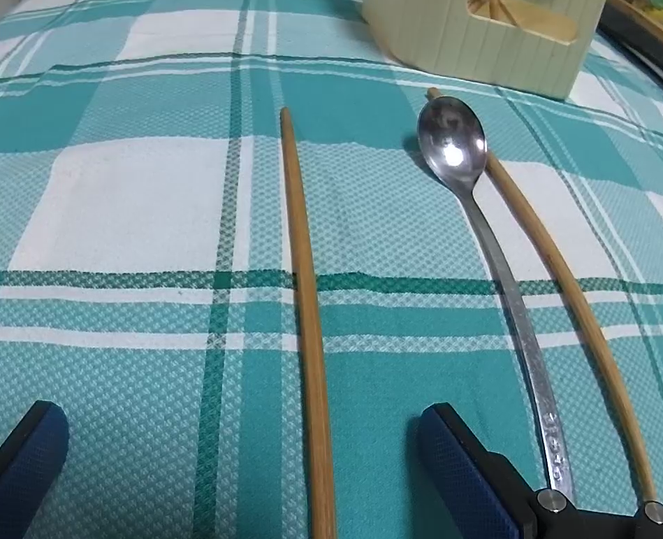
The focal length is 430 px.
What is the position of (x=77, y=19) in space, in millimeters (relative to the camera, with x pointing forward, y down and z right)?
(273, -218, -200)

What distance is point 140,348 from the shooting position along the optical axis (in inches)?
4.47

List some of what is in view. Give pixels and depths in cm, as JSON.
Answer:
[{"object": "wooden chopstick", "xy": [311, 350], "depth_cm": 12.2}, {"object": "teal plaid cloth", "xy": [119, 217], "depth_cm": 14.3}, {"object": "metal spoon", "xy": [489, 245], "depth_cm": 16.3}, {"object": "cream utensil holder", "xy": [482, 8], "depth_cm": 22.7}]

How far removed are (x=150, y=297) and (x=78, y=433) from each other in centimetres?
4.8

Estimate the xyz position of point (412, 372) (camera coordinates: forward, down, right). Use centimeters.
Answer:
(12.5, 3.0, 2.5)

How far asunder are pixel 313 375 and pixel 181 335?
0.131 ft

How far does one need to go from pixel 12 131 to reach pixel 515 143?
269mm

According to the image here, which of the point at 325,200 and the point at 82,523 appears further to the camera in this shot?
the point at 325,200

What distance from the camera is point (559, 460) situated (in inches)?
4.43

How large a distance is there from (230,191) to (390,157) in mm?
75

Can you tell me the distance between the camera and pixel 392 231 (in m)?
0.16

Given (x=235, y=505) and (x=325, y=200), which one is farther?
(x=325, y=200)

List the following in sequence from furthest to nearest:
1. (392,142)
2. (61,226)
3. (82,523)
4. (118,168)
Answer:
(392,142) > (118,168) > (61,226) > (82,523)

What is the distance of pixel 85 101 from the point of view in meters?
0.19

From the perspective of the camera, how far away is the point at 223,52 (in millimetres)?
238

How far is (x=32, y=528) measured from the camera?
0.245 feet

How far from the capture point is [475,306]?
14.4cm

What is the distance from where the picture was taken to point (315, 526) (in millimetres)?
92
